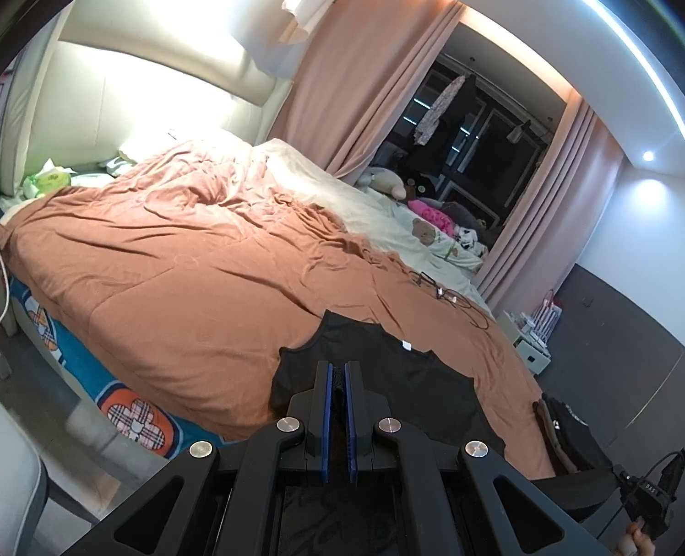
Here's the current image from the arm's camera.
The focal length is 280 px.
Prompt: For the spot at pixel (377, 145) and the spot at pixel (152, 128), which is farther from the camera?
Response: the spot at pixel (377, 145)

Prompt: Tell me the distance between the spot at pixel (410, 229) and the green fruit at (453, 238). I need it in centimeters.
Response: not visible

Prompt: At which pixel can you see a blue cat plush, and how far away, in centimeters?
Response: can't see any blue cat plush

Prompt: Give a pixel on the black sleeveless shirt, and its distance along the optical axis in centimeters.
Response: (393, 381), 46.8 centimeters

